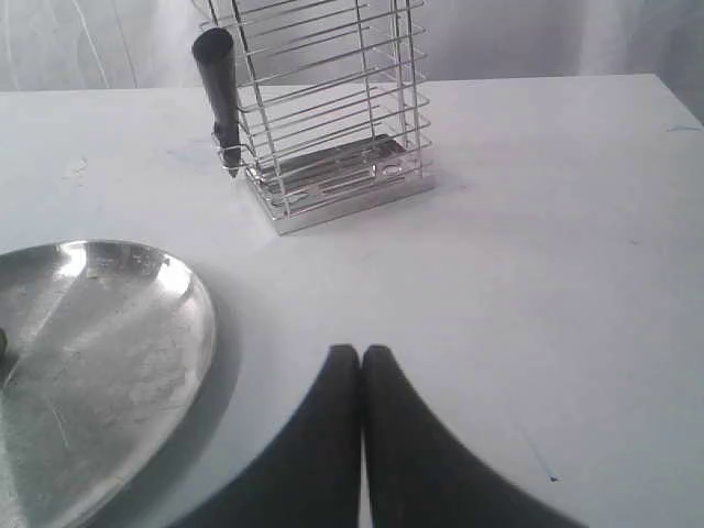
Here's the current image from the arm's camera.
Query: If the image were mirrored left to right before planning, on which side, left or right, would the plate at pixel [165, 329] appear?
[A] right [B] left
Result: [A] right
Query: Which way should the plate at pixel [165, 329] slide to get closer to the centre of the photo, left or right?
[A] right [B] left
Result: [A] right
